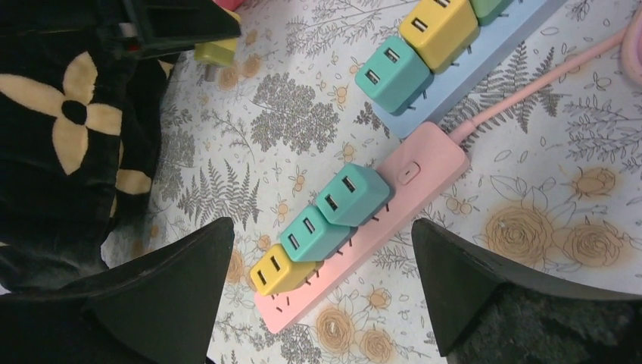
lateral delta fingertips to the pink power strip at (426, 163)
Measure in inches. right by 3.0
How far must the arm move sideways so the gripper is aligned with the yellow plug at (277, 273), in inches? left by 1.4
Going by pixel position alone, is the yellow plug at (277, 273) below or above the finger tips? below
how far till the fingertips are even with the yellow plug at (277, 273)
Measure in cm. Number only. 2.6
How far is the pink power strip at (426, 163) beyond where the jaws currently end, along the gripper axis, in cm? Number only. 8.4
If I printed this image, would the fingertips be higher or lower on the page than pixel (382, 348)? higher
